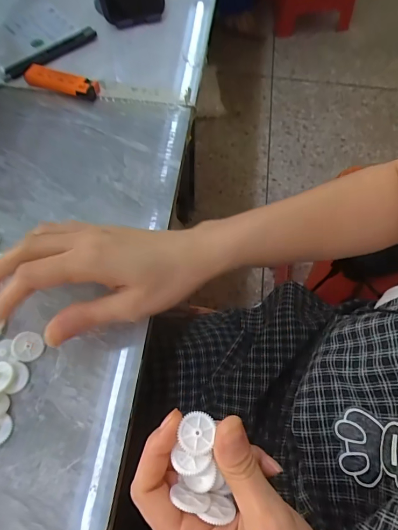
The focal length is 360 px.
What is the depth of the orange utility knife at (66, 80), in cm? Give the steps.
Edges: (24, 72), (99, 92)
True size parallel to the image plane ~ 8.6 cm
Size in pixels = sqrt((99 - 24)**2 + (92 - 72)**2) = 78 px
Distance from the camera = focal length * true size / size in pixels = 360 * 8.6 / 78 = 39.7 cm
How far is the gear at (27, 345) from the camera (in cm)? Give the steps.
Edges: (10, 347), (44, 347)
True size parallel to the image plane ~ 2.5 cm
Size in pixels = 44 - 10 = 34 px
Distance from the camera = focal length * true size / size in pixels = 360 * 2.5 / 34 = 26.5 cm
